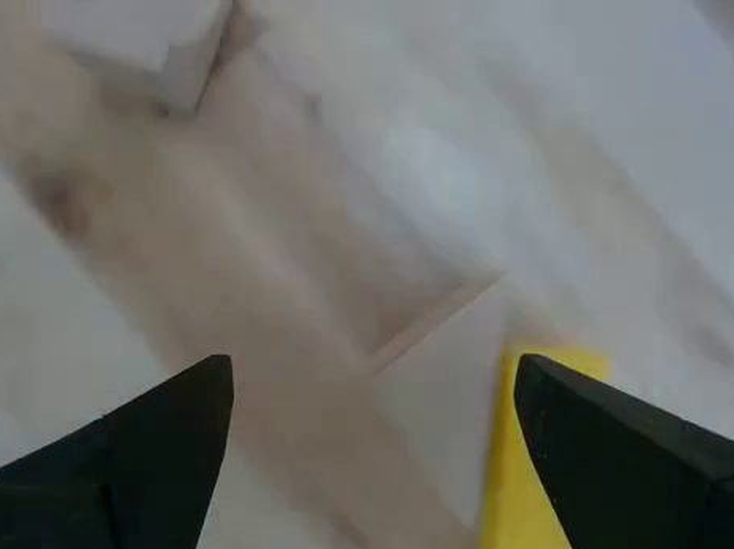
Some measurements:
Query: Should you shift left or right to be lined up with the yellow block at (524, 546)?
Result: Right.
